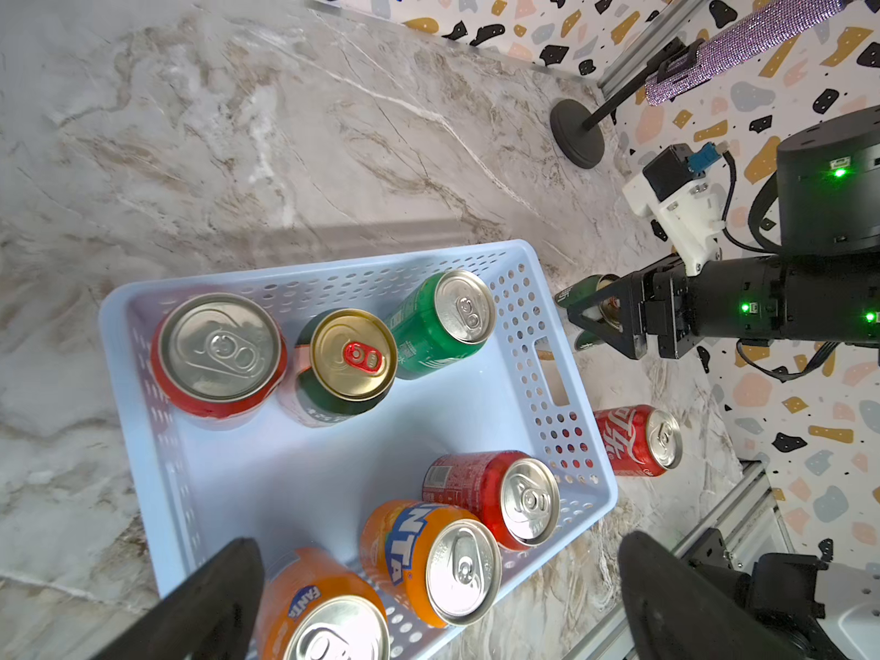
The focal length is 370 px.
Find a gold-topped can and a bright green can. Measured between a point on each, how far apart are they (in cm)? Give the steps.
Gold-topped can: pixel (341, 379), depth ≈ 21.5 cm
Bright green can: pixel (443, 322), depth ≈ 25.9 cm
Difference across the image ≈ 6.8 cm
Depth difference = 25.9 − 21.5 = 4.4 cm
Distance = √(difference across the image² + depth difference²) = √(6.8² + 4.4²) = 8.1 cm
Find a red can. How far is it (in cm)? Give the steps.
Position in the image: (638, 429)
Edges: (606, 447), (679, 434)
Apparent size = √((679 − 606)² + (447 − 434)²) = 74 px
Real size ≈ 7.3 cm
Distance = focal length × real size / apparent size = 370 × 7.3 / 74 = 36.5 cm
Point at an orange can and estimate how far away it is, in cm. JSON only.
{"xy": [429, 551], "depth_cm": 21.6}
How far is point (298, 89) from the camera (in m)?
0.378
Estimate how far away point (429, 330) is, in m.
0.264
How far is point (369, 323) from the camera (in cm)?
23.3
